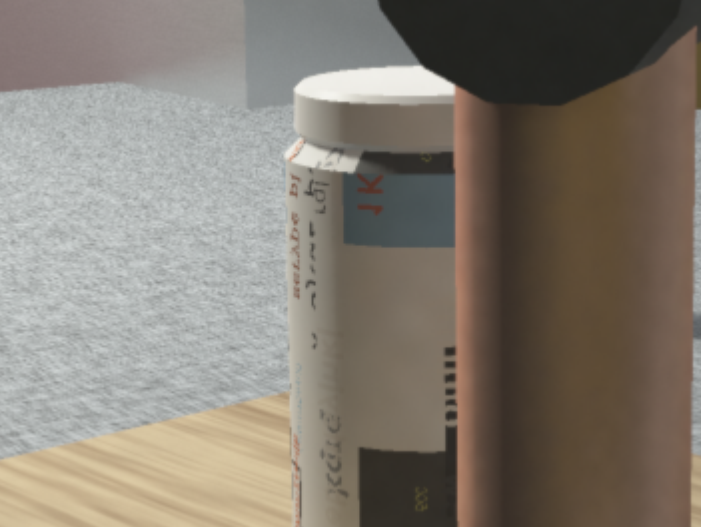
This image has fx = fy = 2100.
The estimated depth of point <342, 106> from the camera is 0.550 meters.
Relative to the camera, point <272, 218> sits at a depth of 1.118 meters.
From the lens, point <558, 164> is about 0.420 meters away.
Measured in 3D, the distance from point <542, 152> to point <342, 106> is 0.137 meters.
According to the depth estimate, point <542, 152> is 0.421 meters from the camera.
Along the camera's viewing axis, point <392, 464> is 0.560 meters out.
